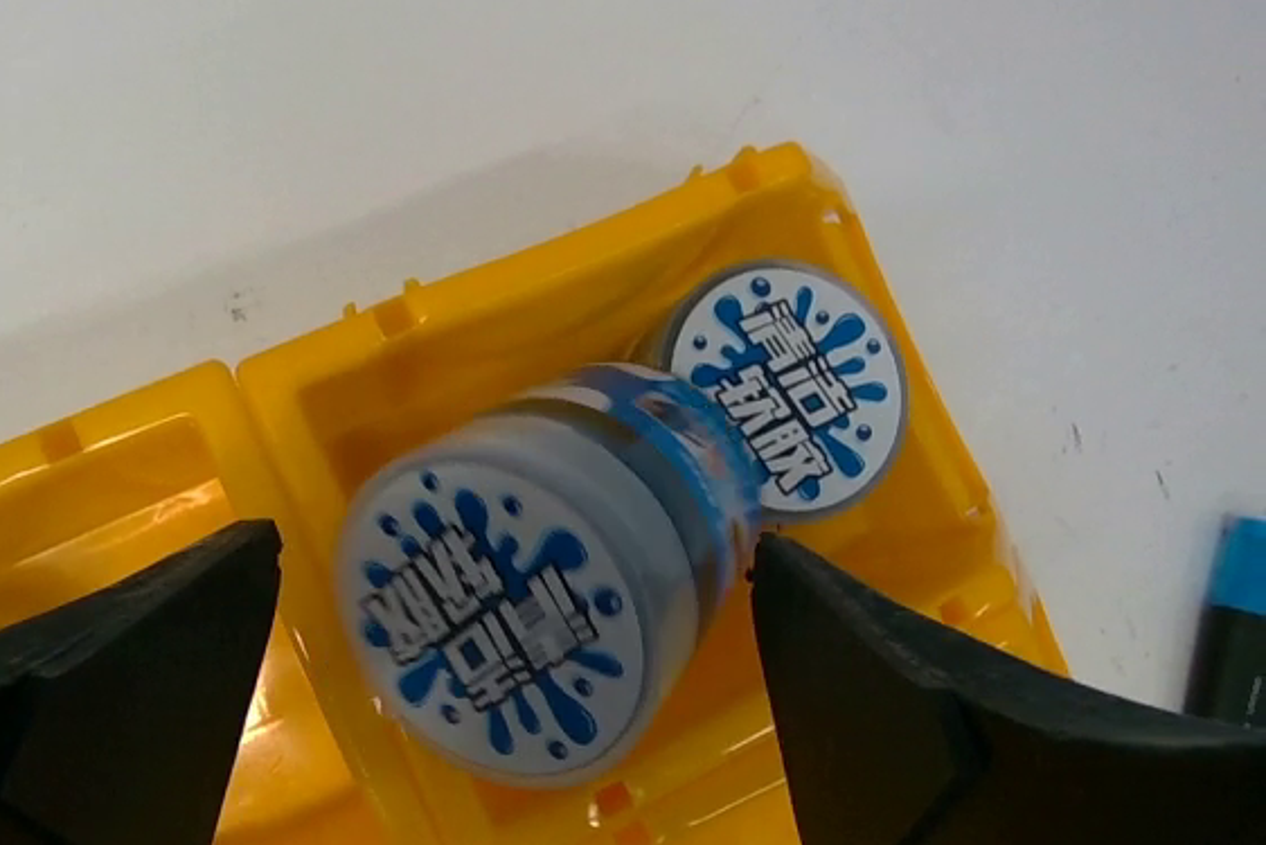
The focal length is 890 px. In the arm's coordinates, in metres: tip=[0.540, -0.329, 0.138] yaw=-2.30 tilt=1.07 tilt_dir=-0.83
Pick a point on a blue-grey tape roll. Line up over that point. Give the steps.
Blue-grey tape roll: pixel (501, 605)
Going straight down, the gripper lands at: (509, 550)
Error right in the picture ~ -0.001 m
Error up in the picture ~ -0.009 m
Picture right, in the arm's axes = (cos(yaw), sin(yaw)) = (cos(-2.30), sin(-2.30)) = (-0.666, -0.746)
Picture up, in the arm's axes = (-sin(yaw), cos(yaw)) = (0.746, -0.666)
Move = error right * picture right + error up * picture up = -0.001 * (-0.666, -0.746) + (-0.009) * (0.746, -0.666) = (-0.006, 0.007) m
Goal = tip + move = (0.540, -0.329) + (-0.006, 0.007) = (0.534, -0.322) m
Distance to move = sqrt((-0.006)**2 + 0.007**2) = 0.009 m
Lined up to begin with (within 0.02 m)? 0.009 < 0.02, so yes
